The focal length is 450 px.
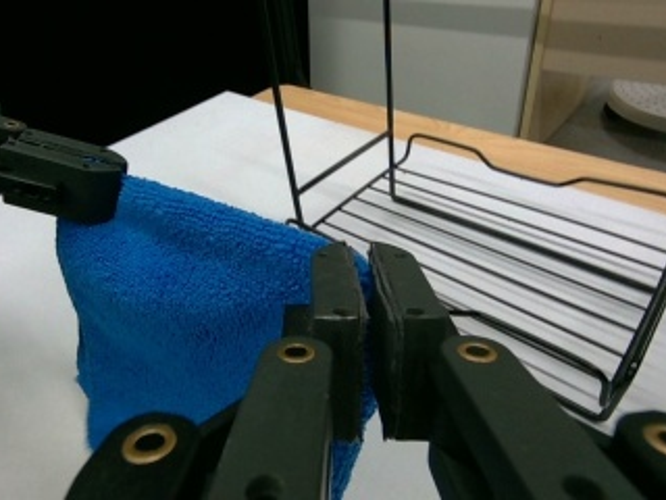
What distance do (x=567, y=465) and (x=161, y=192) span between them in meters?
0.15

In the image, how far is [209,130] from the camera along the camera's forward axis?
0.54 metres

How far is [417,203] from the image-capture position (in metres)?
0.38

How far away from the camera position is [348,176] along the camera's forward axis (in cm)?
42.5

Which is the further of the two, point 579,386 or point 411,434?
point 579,386

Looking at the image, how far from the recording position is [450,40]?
1.43 meters

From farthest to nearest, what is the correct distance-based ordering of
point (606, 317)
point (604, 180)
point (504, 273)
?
1. point (604, 180)
2. point (504, 273)
3. point (606, 317)

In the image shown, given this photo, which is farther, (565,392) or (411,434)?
(565,392)

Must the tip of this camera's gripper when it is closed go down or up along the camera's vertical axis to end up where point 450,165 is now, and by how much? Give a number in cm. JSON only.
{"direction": "up", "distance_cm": 8.4}

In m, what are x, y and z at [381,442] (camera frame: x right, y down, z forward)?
(0.024, 0.096, 0.225)

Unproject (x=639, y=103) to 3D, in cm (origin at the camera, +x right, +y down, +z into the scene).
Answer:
(103.3, -49.5, 154.7)

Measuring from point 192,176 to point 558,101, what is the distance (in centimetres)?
151.4

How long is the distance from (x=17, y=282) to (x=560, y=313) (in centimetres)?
39.9

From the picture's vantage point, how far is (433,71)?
5.000 ft

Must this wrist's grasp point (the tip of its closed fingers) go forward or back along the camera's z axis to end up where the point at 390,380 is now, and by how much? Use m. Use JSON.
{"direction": "back", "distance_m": 0.034}

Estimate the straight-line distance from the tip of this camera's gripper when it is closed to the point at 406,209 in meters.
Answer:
0.27

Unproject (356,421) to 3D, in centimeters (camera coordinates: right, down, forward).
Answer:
(0.4, 3.1, 8.1)

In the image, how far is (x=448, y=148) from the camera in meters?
0.48

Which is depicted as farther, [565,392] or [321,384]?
[565,392]

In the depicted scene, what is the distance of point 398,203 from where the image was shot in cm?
38.2

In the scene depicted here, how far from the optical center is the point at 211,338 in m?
0.15

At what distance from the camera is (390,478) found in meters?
0.21

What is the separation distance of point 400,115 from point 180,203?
452mm

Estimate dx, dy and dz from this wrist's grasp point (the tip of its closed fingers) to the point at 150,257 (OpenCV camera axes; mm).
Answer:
(-71, -4, 48)

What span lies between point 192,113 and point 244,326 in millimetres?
519

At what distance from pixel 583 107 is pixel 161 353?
79.44 inches

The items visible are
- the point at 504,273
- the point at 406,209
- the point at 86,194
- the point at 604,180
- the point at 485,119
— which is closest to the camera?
the point at 86,194
